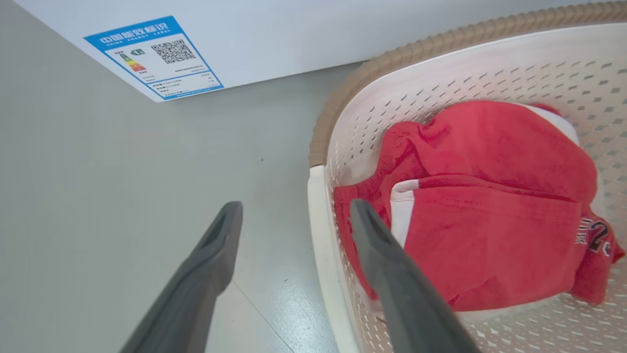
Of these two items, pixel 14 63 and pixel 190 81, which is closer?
pixel 190 81

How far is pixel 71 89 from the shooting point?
1.174ft

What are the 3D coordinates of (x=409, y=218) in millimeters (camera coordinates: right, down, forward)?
(81, 35, 236)

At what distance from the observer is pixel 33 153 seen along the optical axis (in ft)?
1.152

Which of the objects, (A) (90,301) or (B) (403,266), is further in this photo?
(A) (90,301)

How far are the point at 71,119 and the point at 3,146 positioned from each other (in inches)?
4.87

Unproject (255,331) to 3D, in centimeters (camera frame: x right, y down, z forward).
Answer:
(-6.6, 17.5, 30.7)

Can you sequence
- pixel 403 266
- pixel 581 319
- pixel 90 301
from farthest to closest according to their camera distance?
pixel 90 301
pixel 581 319
pixel 403 266

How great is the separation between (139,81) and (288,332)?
0.313 m

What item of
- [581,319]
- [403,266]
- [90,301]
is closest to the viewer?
[403,266]

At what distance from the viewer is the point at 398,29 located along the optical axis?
0.240 meters

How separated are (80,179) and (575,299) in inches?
22.44

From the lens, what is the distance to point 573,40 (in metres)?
0.191

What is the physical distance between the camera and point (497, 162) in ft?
0.794

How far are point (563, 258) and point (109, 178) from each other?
495 mm

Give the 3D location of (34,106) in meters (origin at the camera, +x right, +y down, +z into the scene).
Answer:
(-0.409, -0.102, 0.359)

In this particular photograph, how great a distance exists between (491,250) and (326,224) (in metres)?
0.156

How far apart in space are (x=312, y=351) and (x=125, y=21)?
1.155 feet

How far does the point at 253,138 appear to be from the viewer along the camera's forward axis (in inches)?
13.12

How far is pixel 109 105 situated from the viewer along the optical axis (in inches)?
13.84

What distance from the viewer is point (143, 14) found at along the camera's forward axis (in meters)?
0.178

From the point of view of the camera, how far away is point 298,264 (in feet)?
1.032

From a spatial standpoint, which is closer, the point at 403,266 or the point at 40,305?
the point at 403,266
